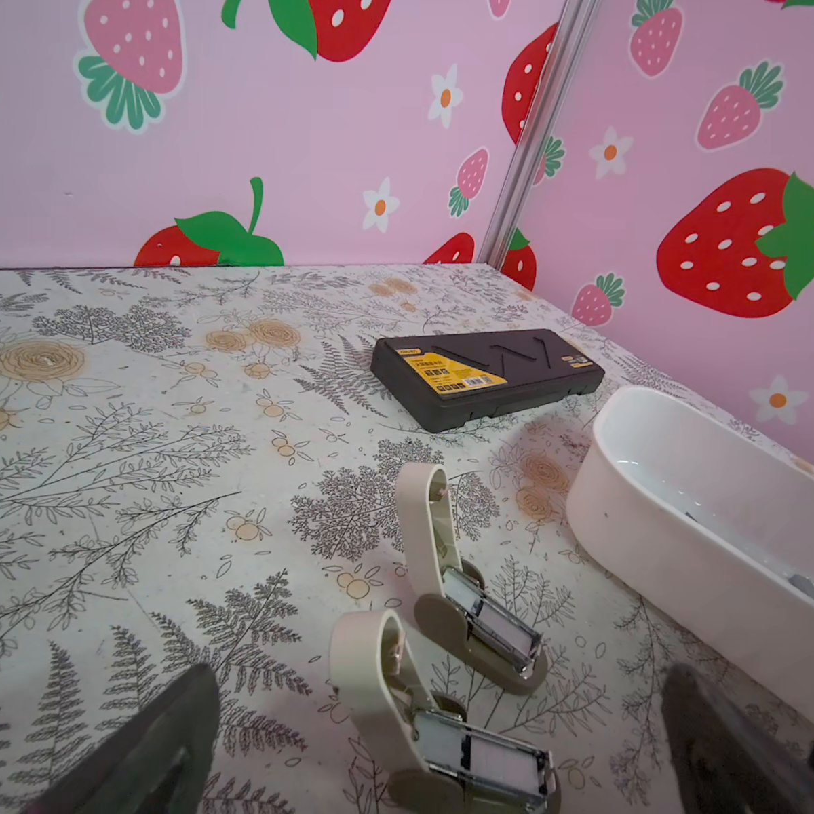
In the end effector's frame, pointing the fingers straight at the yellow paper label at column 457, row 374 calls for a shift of 1.4 cm to the right and 4.0 cm down.
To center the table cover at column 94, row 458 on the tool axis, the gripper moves 17.2 cm to the left and 2.7 cm down.
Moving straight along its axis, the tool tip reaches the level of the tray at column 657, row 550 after 13.4 cm.
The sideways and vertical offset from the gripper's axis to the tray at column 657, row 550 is 12.0 cm to the right and 8.2 cm down.
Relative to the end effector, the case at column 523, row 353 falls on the right.
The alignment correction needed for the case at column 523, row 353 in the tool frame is 8.1 cm to the right and 5.2 cm down.
